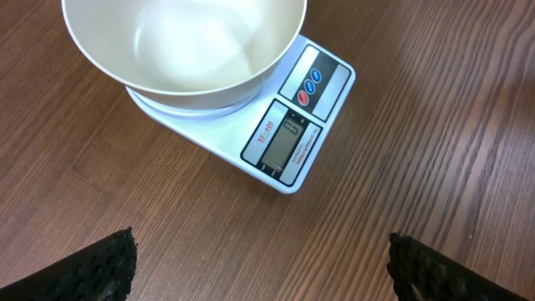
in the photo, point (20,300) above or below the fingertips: below
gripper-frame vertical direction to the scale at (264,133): down
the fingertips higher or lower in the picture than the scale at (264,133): lower
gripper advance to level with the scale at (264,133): 16.4 centimeters
